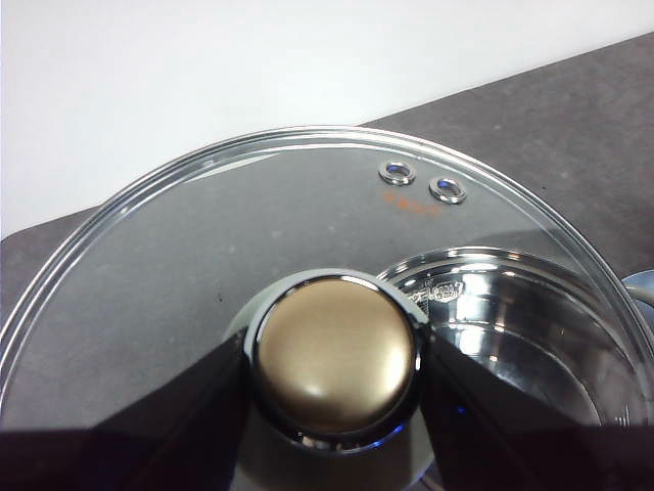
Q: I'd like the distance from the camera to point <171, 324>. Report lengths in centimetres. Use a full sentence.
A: From the lens, point <171, 324> is about 17.9 centimetres away.
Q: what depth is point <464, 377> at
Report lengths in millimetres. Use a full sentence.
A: Point <464, 377> sits 97 millimetres from the camera.
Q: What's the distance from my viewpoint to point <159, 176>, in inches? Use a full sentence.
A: The estimated depth of point <159, 176> from the camera is 7.5 inches.
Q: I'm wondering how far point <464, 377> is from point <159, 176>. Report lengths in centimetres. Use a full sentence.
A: The distance of point <159, 176> from point <464, 377> is about 14.6 centimetres.
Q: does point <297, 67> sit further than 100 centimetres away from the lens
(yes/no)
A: No.
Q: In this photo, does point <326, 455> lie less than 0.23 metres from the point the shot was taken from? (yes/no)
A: Yes.
